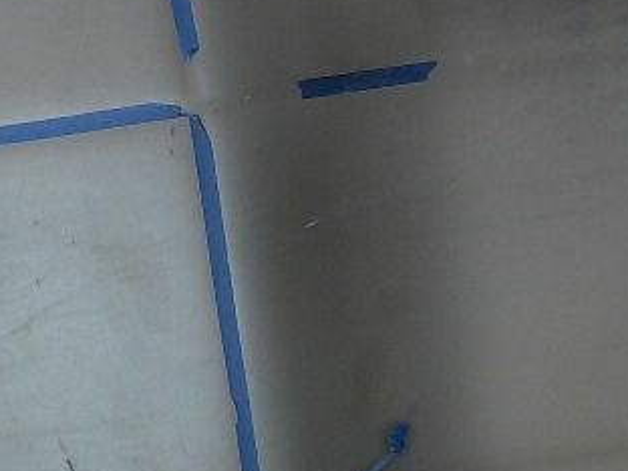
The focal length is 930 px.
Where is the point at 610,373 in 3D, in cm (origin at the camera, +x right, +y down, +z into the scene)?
(16.9, 7.8, 55.4)

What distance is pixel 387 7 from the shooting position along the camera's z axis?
1.619 ft

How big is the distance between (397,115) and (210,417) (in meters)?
0.201

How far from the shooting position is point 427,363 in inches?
21.32

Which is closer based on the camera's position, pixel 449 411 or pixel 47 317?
pixel 47 317

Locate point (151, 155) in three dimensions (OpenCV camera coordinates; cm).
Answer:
(-8.8, -4.3, 49.8)

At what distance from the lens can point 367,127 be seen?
1.663ft

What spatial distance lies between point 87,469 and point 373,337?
182 millimetres

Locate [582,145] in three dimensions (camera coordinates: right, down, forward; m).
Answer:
(0.146, -0.049, 0.522)

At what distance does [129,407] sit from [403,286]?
170mm

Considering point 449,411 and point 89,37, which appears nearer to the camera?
point 89,37

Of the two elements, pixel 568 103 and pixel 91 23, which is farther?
pixel 568 103

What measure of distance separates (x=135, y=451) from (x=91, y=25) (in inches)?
9.56

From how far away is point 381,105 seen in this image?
505 millimetres

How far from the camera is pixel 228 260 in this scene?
516mm

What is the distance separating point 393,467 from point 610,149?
0.218 m

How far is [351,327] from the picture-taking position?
20.95 inches

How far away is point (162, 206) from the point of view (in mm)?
505

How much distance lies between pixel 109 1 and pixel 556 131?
0.823ft

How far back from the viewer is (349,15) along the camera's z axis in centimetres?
49.2

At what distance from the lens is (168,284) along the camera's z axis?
1.691 ft
